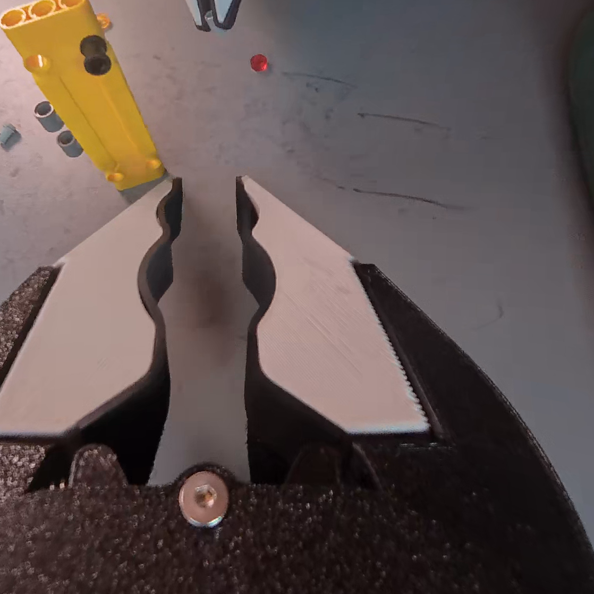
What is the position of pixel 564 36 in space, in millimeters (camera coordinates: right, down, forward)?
(117, -119, 200)

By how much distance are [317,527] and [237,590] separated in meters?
0.011

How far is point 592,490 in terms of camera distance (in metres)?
0.161

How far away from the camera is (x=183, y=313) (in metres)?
0.163

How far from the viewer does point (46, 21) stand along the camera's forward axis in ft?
0.291

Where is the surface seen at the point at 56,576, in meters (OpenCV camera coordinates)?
(-0.026, 0.029, 0.047)

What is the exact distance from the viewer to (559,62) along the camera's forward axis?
0.197 metres

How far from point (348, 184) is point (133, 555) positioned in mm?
155

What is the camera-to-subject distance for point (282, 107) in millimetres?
186

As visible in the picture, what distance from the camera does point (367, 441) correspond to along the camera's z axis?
2.77 inches

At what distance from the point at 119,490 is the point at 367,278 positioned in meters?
0.064

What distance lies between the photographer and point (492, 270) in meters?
0.175

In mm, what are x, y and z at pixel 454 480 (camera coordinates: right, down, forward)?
(20, 23, 68)

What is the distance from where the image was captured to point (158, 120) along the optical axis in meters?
0.181

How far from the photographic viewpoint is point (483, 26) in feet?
0.657
